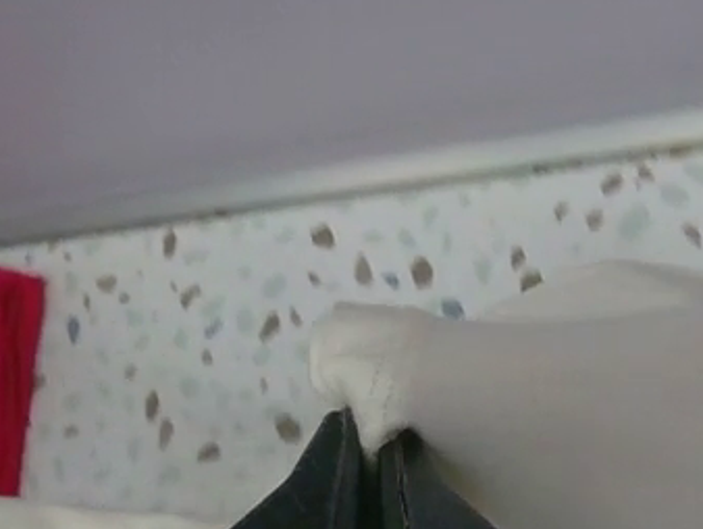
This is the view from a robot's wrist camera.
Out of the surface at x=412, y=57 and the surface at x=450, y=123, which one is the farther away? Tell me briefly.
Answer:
Probably the surface at x=450, y=123.
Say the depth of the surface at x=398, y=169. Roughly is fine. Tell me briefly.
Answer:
Approximately 54 centimetres.
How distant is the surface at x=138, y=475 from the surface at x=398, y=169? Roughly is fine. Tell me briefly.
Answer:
Just about 27 centimetres.
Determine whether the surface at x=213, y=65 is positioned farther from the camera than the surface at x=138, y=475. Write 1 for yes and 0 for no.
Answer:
0
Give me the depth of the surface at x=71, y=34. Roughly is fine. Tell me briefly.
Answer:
43 centimetres.
